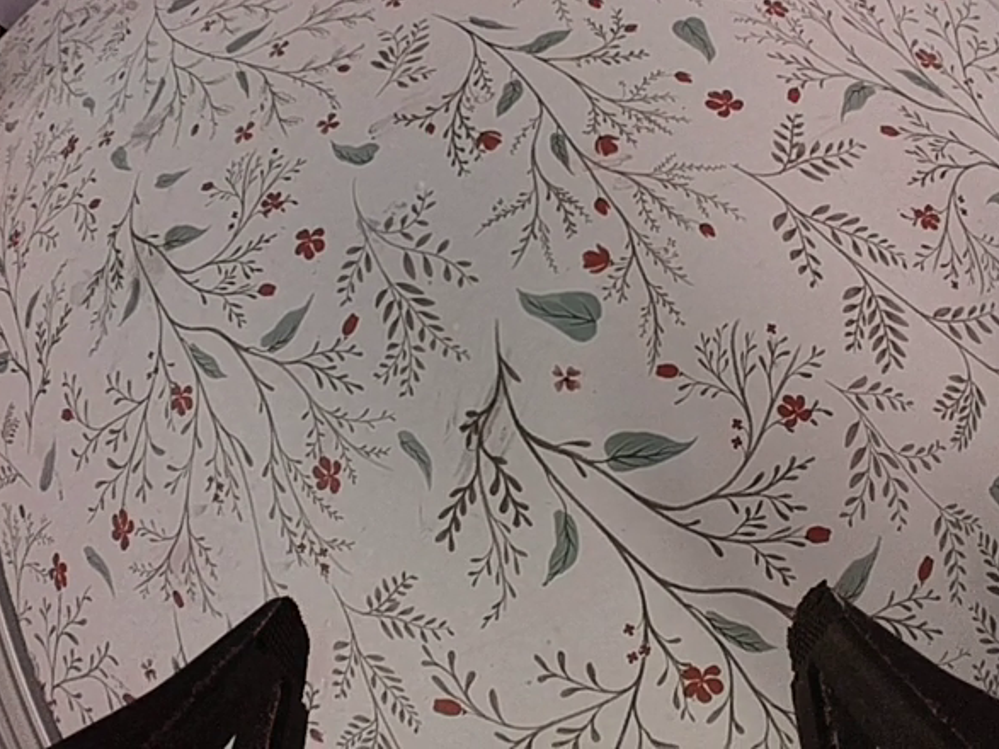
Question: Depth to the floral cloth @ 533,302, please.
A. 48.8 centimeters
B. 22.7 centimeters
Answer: B

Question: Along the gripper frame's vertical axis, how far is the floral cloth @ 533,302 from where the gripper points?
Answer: 0.3 centimeters up

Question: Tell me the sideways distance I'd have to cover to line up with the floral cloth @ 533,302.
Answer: 0.4 centimeters left

